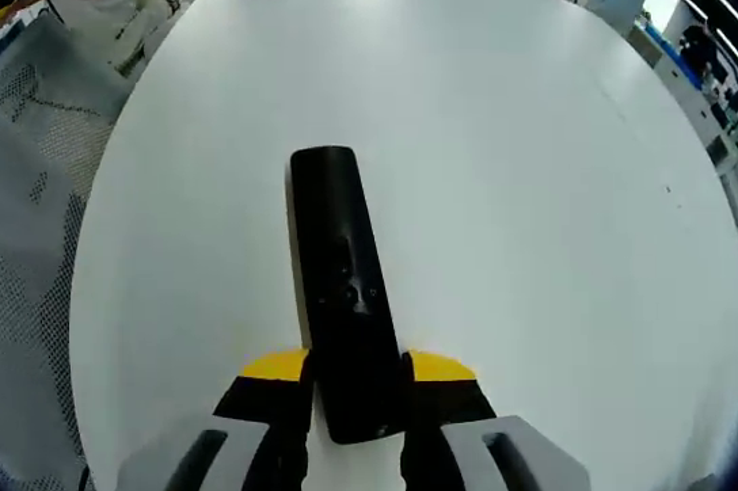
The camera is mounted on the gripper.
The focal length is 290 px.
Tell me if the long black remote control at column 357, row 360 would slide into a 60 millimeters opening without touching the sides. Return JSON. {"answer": true}
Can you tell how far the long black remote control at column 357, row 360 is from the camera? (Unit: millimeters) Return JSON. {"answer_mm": 105}
